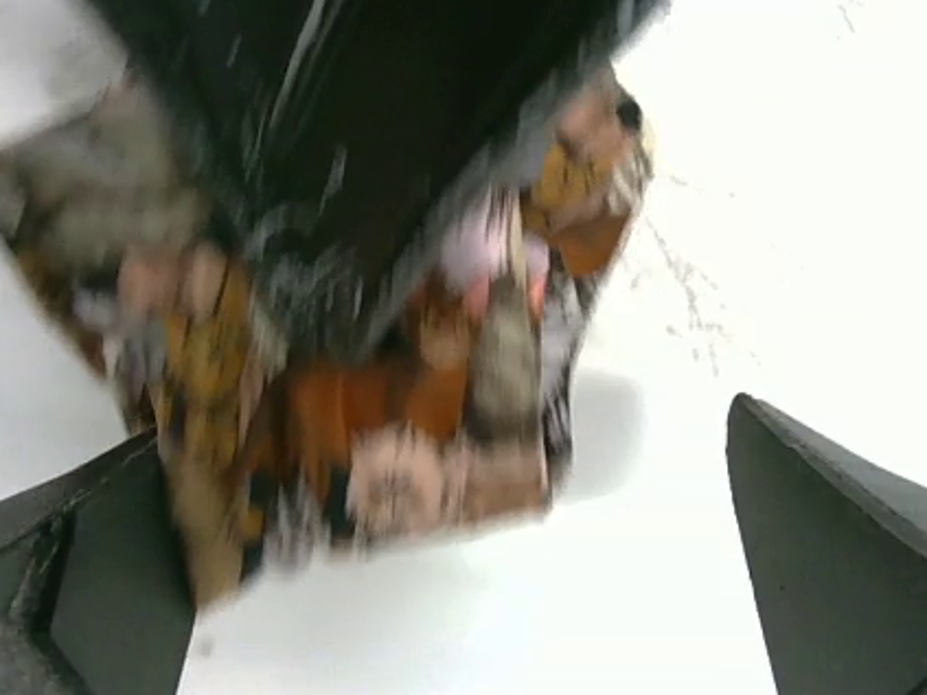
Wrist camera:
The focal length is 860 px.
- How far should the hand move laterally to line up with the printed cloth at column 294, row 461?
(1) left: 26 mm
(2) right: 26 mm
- 1
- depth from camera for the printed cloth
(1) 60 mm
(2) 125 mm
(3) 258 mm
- 2
